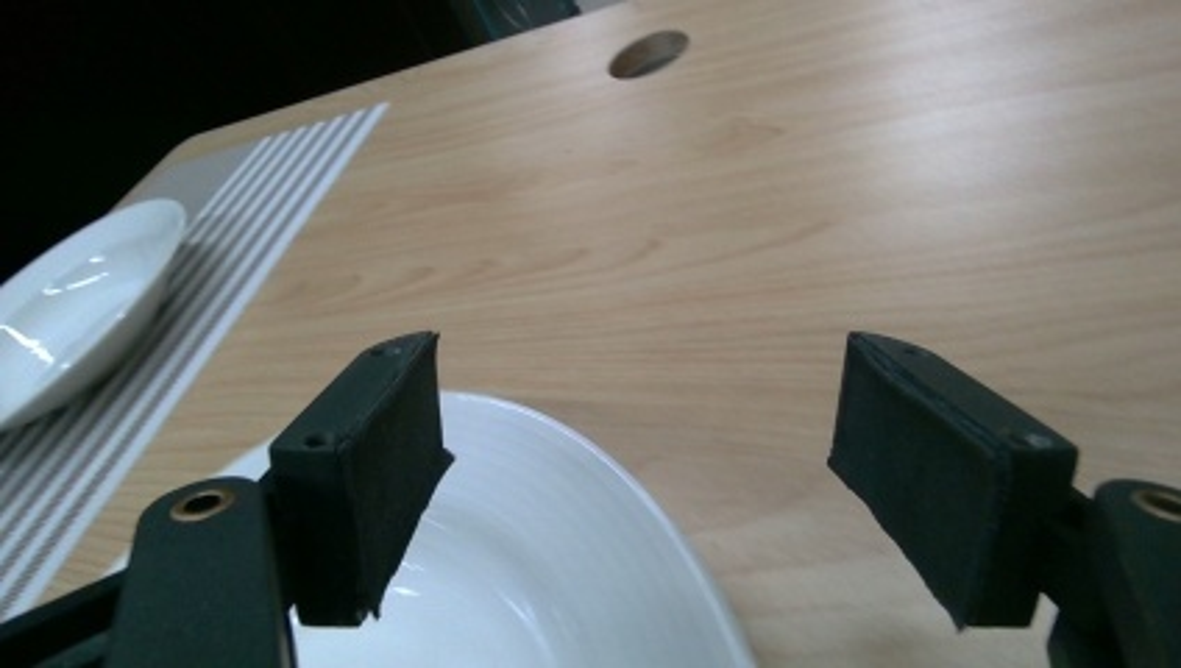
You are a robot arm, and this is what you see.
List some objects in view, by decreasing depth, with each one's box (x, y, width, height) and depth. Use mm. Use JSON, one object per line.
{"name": "gray striped placemat", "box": [0, 103, 384, 518], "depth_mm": 448}
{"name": "white plate", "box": [0, 200, 187, 231], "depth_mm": 425}
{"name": "white plate", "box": [295, 392, 460, 276], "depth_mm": 132}

